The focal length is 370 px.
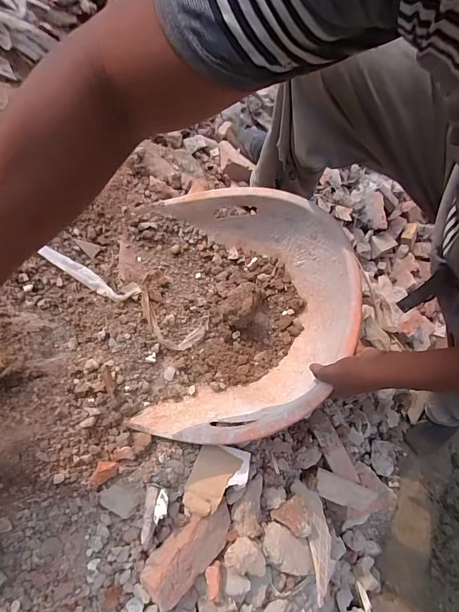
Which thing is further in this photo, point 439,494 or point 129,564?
point 439,494

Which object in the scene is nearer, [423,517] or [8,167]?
[8,167]

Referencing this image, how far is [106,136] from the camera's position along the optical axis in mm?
283

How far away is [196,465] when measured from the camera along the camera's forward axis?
0.558m

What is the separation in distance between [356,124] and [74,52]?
412 millimetres

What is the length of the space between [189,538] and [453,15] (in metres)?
0.591

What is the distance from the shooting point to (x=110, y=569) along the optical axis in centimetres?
47.1

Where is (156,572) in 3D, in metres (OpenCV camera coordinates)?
(-0.099, 0.361, 0.466)

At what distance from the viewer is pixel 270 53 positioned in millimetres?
227

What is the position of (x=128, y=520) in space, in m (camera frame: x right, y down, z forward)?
(-0.147, 0.314, 0.510)

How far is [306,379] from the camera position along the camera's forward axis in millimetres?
634

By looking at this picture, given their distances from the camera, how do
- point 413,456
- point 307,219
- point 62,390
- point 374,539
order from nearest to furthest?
1. point 62,390
2. point 307,219
3. point 374,539
4. point 413,456

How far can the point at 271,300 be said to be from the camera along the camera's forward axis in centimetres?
74.0

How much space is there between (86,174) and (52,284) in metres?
0.353

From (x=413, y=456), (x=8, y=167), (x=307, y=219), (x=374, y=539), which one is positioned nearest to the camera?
(x=8, y=167)

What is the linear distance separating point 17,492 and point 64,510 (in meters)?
0.067

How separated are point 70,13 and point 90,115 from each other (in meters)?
1.076

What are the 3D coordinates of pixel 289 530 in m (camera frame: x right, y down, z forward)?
(0.106, 0.395, 0.606)

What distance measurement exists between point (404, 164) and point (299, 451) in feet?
1.756

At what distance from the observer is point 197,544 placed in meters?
0.508

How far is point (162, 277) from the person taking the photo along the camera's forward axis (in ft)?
2.230

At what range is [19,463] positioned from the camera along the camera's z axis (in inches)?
19.43
